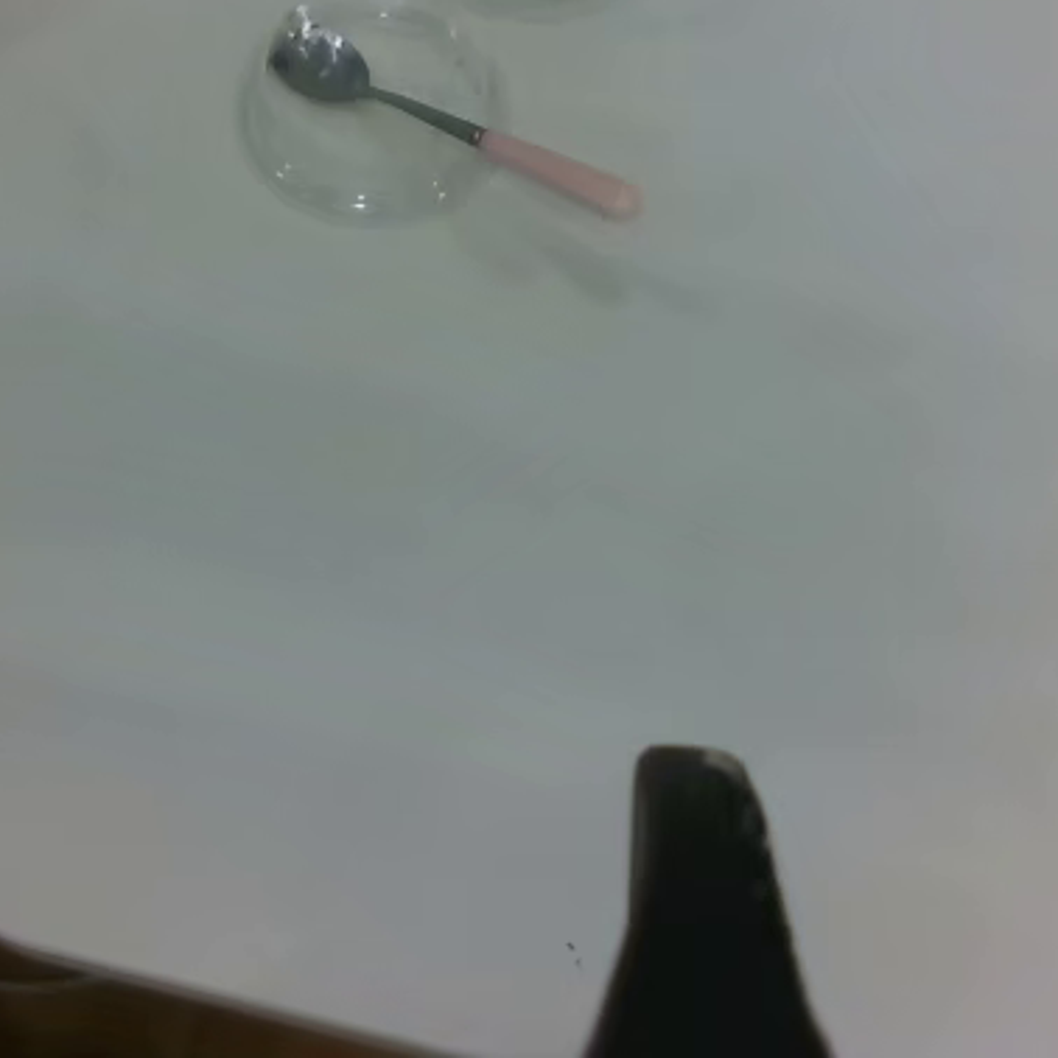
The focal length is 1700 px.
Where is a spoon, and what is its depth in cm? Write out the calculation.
Position in the image: (317, 62)
Edges: (275, 40), (620, 219)
Apparent span = √((620 - 275)² + (219 - 40)²) = 389 px
True span ≈ 13.0 cm
Distance = focal length × true span / apparent span = 1700 × 13.0 / 389 = 56.8 cm
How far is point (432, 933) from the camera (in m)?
0.441
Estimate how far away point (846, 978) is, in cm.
44.2
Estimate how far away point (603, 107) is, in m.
0.563
